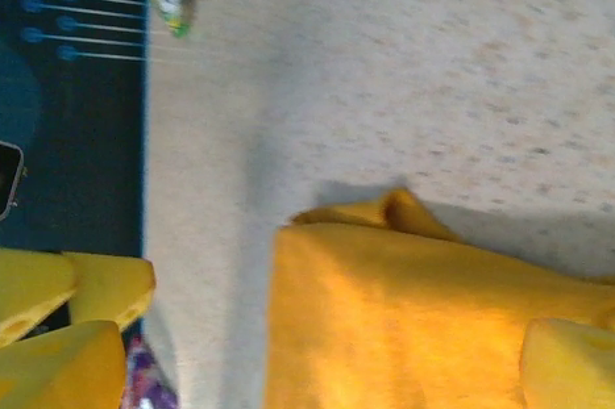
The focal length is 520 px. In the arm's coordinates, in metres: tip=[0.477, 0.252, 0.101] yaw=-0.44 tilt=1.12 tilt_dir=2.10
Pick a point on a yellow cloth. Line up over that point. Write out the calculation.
Yellow cloth: at (398, 321)
Where the gripper would land: (563, 301)
Offset right in the picture: about -0.058 m
Offset up in the picture: about -0.015 m
Picture right, in the arm's axes = (cos(yaw), sin(yaw)) = (cos(-0.44), sin(-0.44)) = (0.905, -0.426)
Picture up, in the arm's axes = (-sin(yaw), cos(yaw)) = (0.426, 0.905)
Move = offset right * picture right + offset up * picture up = -0.058 * (0.905, -0.426) + (-0.015) * (0.426, 0.905) = (-0.059, 0.011) m
New position = tip + move = (0.477, 0.252) + (-0.059, 0.011) = (0.418, 0.263) m
Length of the move = sqrt((-0.059)^2 + 0.011^2) = 0.060 m
Lined up before the move (within 0.02 m)? 0.060 >= 0.02, so no
